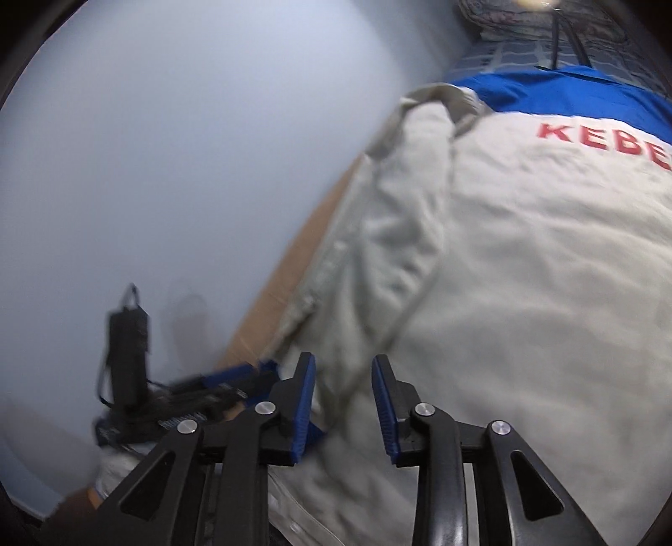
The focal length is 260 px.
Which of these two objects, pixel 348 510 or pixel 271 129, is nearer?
pixel 348 510

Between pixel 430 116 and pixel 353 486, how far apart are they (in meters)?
0.451

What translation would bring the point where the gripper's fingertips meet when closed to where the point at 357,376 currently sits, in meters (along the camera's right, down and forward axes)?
(0.018, 0.040, 0.086)

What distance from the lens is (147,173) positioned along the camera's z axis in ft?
0.864

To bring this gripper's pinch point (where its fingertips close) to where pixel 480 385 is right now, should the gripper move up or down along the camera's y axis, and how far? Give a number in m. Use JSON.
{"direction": "down", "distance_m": 0.033}

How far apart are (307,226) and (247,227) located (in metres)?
0.097

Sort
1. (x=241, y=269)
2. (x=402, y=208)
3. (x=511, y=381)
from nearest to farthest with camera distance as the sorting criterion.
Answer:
(x=511, y=381) → (x=402, y=208) → (x=241, y=269)

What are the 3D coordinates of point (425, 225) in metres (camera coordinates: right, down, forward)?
(0.094, -0.065, 0.253)

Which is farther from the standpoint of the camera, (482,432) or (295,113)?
(295,113)

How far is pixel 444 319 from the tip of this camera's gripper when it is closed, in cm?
11.1

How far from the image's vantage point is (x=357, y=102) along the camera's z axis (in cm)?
42.5

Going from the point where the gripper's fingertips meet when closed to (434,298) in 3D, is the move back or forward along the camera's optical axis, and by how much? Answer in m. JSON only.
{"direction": "forward", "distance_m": 0.081}

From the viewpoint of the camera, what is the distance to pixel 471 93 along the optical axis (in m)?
0.306

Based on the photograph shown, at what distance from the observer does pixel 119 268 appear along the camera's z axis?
27.6cm

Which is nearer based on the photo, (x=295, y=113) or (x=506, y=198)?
(x=506, y=198)

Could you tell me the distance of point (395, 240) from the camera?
26.8cm

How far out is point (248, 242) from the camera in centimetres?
39.7

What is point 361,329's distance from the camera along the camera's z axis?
23.6cm

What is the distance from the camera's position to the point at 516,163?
21.9cm

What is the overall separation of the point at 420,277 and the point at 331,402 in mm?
139

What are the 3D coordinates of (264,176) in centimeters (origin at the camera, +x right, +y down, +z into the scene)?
(-11.3, -17.8, 37.6)

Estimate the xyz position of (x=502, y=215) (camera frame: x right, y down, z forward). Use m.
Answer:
(0.163, -0.070, 0.206)

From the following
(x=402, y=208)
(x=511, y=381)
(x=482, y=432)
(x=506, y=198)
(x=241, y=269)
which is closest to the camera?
(x=482, y=432)

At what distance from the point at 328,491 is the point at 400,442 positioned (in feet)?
0.563

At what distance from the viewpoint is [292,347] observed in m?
0.290

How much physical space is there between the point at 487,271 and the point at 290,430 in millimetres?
198

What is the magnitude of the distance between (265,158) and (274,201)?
0.247 feet
